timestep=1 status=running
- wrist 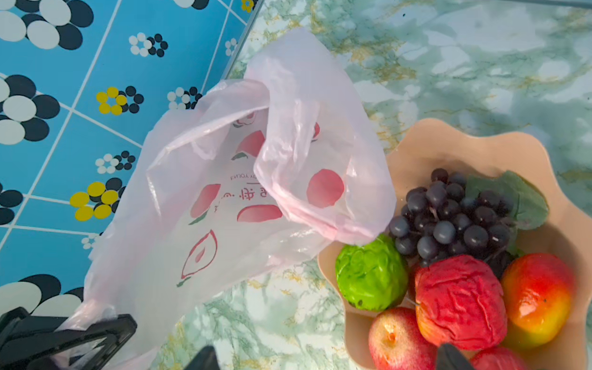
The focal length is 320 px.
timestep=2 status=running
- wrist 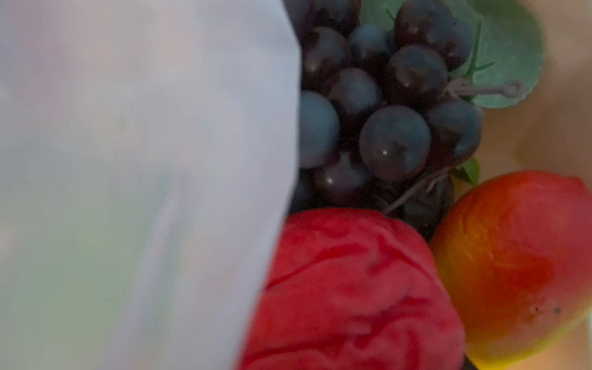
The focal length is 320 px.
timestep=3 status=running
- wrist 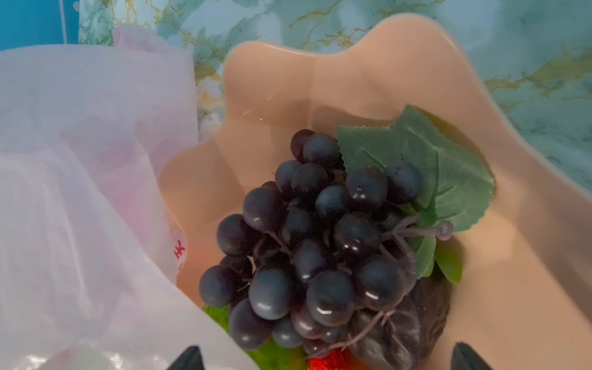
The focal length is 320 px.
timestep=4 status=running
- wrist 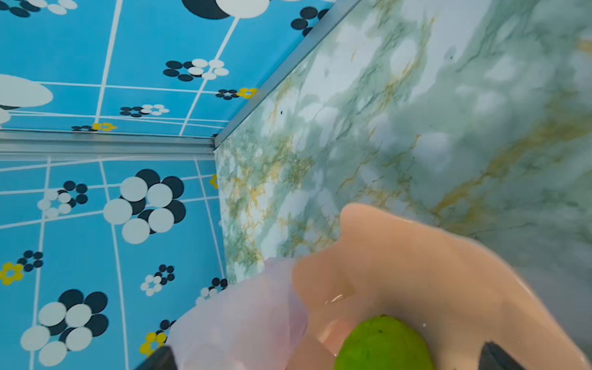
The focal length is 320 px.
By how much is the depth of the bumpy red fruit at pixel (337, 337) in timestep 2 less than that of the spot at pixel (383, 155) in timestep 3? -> 0.084 metres
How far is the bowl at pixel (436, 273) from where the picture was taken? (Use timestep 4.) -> 0.200 metres
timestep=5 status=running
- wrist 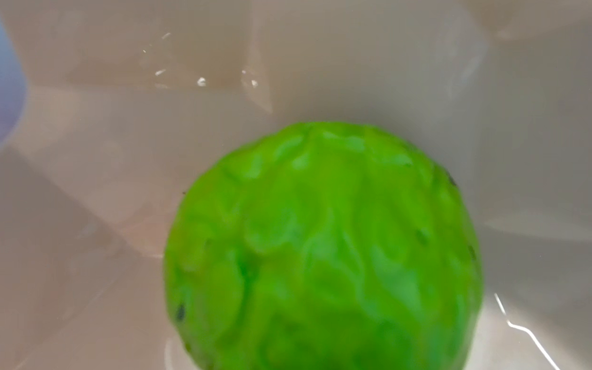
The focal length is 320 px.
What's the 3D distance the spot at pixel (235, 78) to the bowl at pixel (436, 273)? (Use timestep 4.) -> 0.399 metres
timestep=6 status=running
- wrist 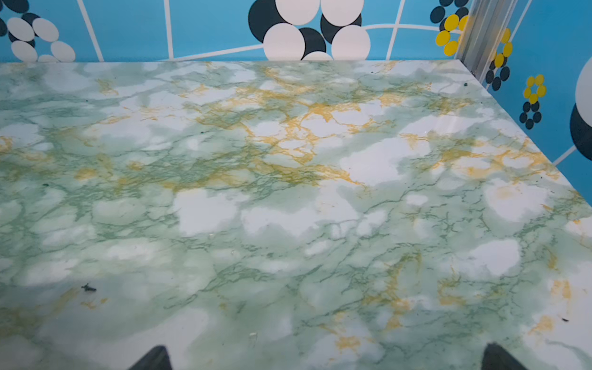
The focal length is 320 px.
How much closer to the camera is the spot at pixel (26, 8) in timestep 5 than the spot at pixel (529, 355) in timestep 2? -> 0.027 metres
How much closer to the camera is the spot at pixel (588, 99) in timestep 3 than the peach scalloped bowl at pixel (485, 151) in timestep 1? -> 0.171 metres
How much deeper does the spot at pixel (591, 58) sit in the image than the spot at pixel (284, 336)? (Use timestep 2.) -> 0.036 metres
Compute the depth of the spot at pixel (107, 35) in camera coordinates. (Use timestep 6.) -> 0.404 metres
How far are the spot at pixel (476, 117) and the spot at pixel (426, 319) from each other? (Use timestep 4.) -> 0.139 metres
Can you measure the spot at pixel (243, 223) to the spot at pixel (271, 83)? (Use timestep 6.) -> 0.183 metres
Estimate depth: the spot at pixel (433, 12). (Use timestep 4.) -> 0.220 metres
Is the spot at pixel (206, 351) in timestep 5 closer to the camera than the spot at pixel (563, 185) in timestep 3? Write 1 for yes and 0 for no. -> 1
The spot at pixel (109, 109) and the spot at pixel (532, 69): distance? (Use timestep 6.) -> 0.463 metres
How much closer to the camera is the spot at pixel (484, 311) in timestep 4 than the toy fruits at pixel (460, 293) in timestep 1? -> 0.042 metres
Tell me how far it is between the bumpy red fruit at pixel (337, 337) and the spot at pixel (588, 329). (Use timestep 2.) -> 0.106 metres
